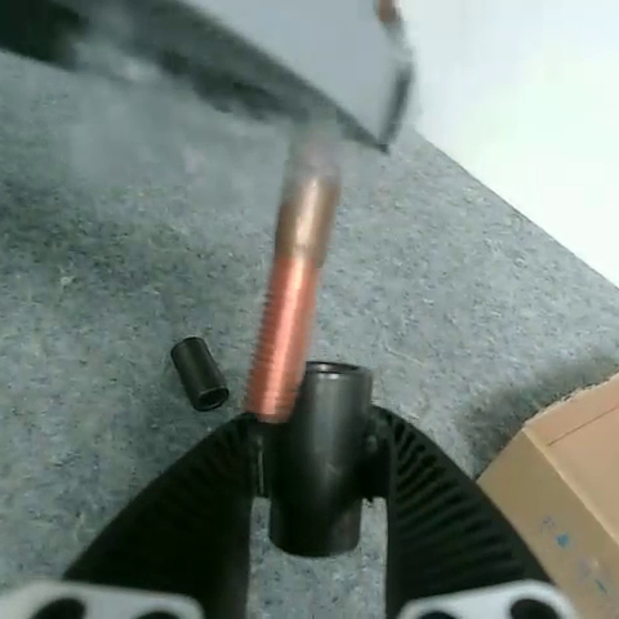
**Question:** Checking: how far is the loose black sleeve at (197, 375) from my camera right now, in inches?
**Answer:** Maybe 10.9 inches.

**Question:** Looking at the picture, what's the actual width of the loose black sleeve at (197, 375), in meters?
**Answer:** 0.019 meters

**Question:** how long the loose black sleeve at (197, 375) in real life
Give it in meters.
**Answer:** That's around 0.038 meters.

